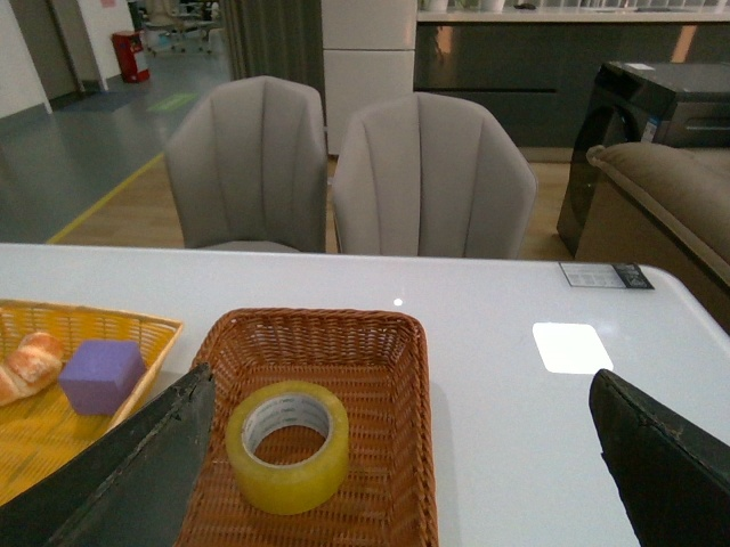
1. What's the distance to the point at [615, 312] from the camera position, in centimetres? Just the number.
70.3
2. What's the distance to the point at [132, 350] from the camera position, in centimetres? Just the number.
50.8
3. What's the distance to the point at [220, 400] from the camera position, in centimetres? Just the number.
50.1
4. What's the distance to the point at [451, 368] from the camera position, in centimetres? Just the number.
57.4
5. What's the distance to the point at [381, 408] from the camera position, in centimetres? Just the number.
50.8
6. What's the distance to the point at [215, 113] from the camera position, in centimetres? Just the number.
123.3
